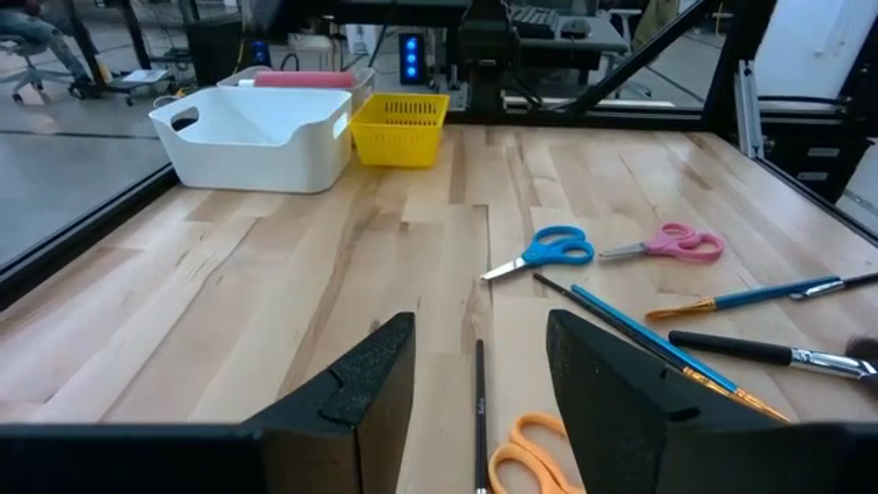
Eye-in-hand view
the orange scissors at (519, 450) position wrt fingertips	right: 30 mm, down: 123 mm, forward: 87 mm
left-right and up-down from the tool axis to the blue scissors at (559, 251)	right: 92 mm, down: 80 mm
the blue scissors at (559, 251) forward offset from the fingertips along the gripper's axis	276 mm
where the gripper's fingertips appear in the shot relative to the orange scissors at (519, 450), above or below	above
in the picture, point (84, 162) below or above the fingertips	above
